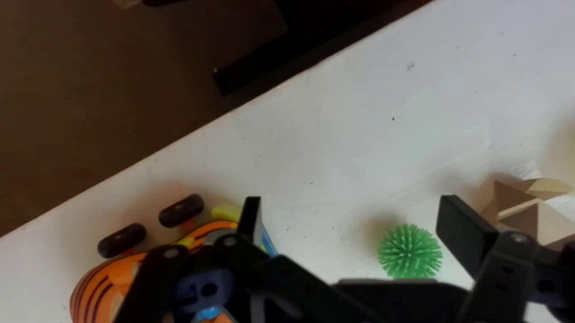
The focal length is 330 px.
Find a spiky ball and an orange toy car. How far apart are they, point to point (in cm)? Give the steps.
Spiky ball: pixel (409, 251), depth ≈ 20.6 cm
Orange toy car: pixel (105, 287), depth ≈ 17.0 cm
Offset in the image plane ≈ 17.0 cm
Depth offset = 20.6 - 17.0 = 3.6 cm
Total distance = √(offset in the image plane² + depth offset²) = √(17.0² + 3.6²) = 17.4 cm
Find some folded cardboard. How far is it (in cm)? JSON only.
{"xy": [534, 211], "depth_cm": 19.1}
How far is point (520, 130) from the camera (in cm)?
23.0
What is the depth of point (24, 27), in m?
1.045
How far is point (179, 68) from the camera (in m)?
1.058
